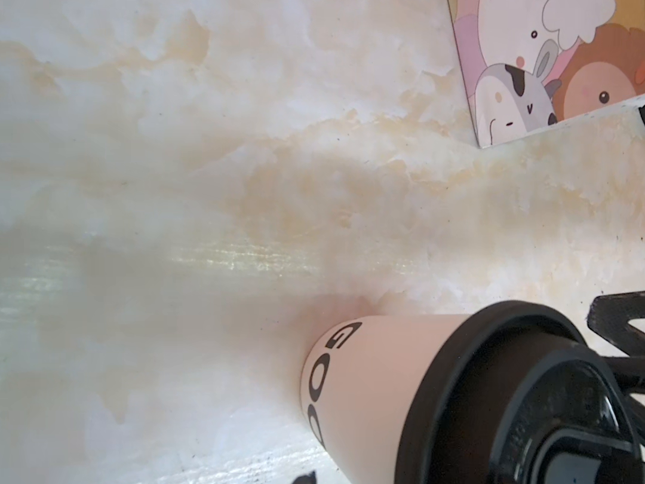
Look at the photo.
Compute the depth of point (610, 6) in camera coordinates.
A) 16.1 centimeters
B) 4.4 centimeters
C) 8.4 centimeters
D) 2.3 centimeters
A
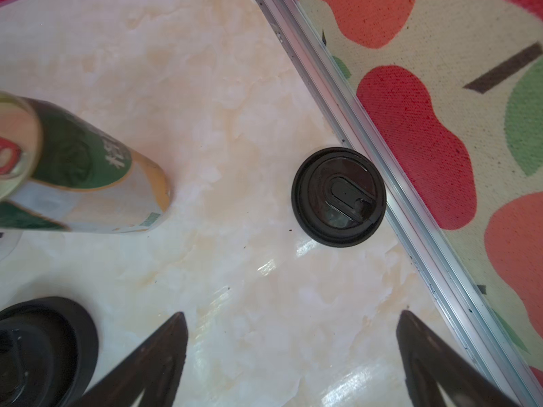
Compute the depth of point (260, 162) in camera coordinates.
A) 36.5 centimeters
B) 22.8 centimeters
B
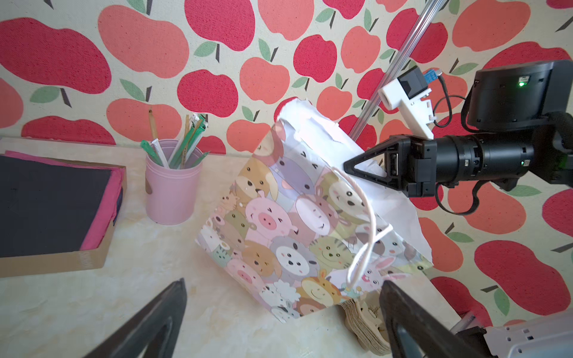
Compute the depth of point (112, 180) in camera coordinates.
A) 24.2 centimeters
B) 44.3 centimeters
B
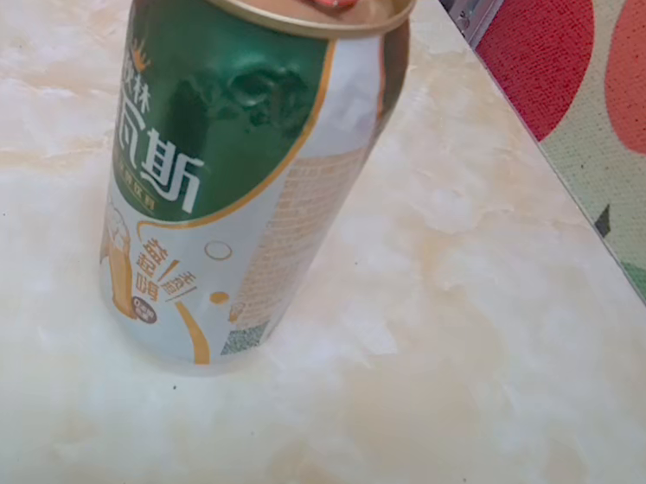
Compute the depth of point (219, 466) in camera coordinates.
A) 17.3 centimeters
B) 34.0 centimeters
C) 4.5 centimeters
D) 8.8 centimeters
A
